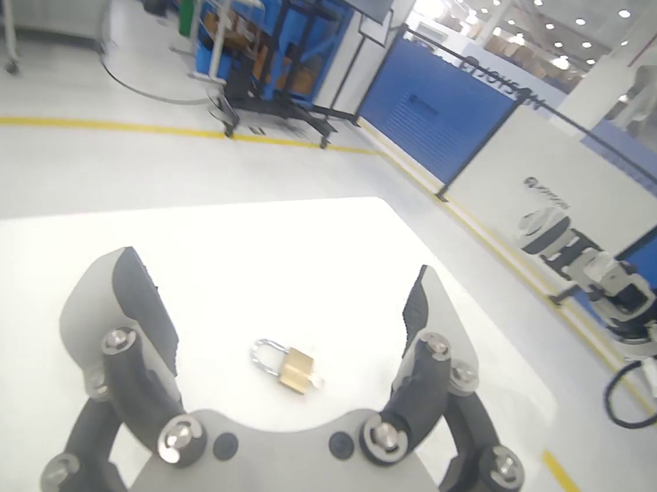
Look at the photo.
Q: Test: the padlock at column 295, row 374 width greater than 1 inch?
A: yep
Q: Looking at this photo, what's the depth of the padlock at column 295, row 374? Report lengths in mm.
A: 320 millimeters
